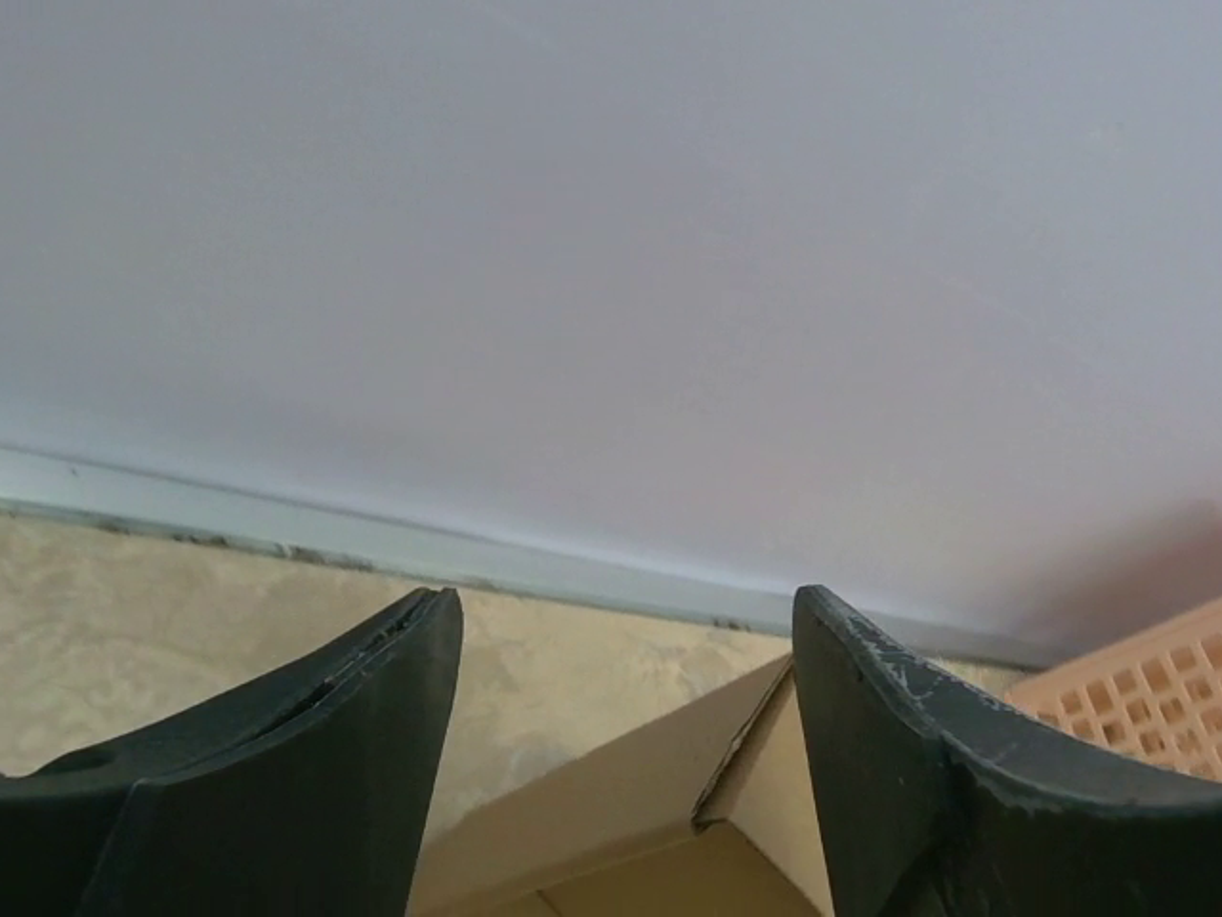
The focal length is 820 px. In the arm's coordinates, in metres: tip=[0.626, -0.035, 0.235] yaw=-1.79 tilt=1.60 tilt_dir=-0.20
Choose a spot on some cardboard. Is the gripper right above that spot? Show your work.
Cardboard: pixel (661, 830)
Going straight down, the gripper lands at: (276, 900)
Offset right in the picture ≈ 0.034 m
Offset up in the picture ≈ -0.022 m, ignoring height (the point only appears above the landing spot because of the viewpoint)
Picture right, in the arm's axes = (cos(yaw), sin(yaw)) = (cos(-1.79), sin(-1.79)) = (-0.217, -0.976)
Picture up, in the arm's axes = (-sin(yaw), cos(yaw)) = (0.976, -0.217)
Move = offset right × picture right + offset up × picture up = 0.034 × (-0.217, -0.976) + (-0.022) × (0.976, -0.217) = (-0.029, -0.028) m
Target = tip + move = (0.626, -0.035) + (-0.029, -0.028) = (0.597, -0.063) m
Length of the move = √((-0.029)² + (-0.028)²) = 0.040 m
Lined up (within 0.02 m)? 0.040 ≥ 0.02, so no
